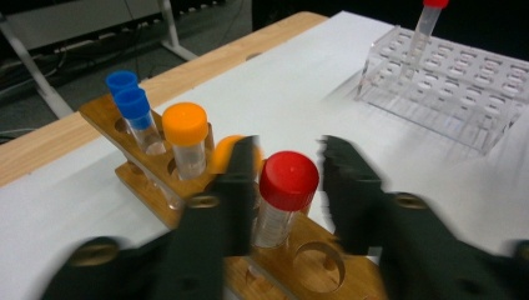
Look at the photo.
1. Is the red-capped tube at [283, 198]'s width under 3 centimeters? Answer yes or no.
Yes
2. Give an estimate of the distance between the red-capped tube at [283, 198] and the wooden rack at [187, 188]. Report lengths in cm. Roughly is fine.
8 centimeters
